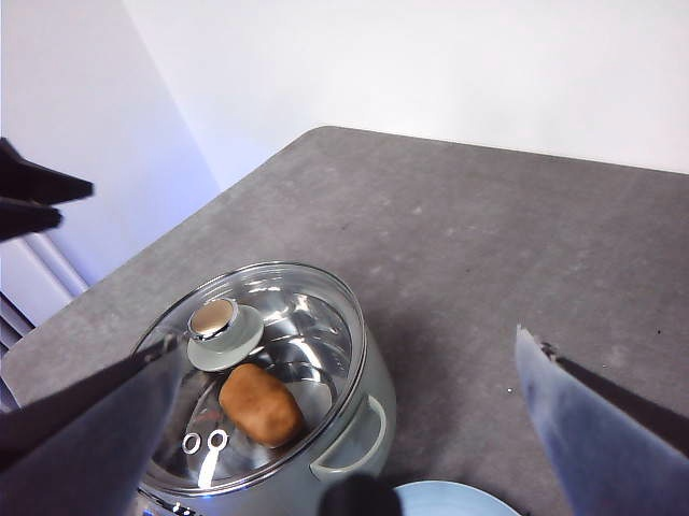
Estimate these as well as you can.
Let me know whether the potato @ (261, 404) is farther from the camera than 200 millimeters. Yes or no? Yes
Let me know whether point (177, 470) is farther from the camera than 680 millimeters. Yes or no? No
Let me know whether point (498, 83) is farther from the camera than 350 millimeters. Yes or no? Yes
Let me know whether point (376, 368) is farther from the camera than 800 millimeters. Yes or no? No
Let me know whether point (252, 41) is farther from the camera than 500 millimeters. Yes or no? Yes
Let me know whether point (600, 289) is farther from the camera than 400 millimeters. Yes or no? Yes
